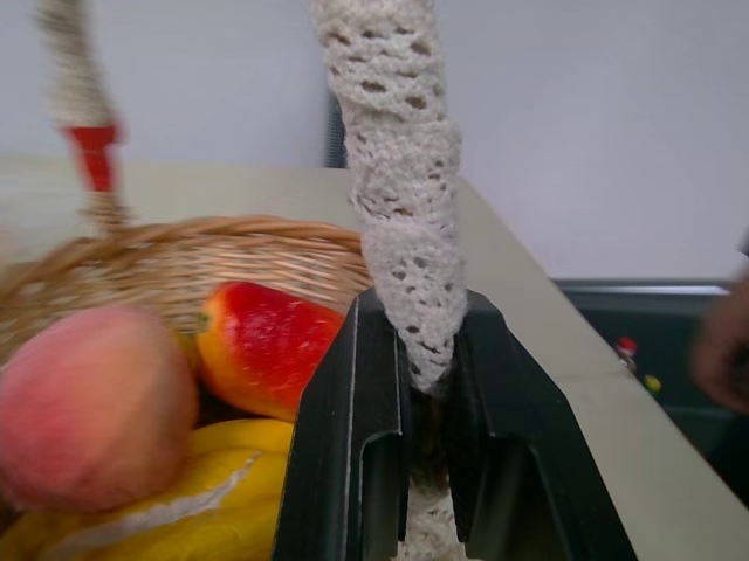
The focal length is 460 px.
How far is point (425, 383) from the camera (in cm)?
6.8
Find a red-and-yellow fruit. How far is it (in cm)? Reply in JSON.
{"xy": [263, 345], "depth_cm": 19.2}
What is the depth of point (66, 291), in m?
0.213
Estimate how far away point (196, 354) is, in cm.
19.6
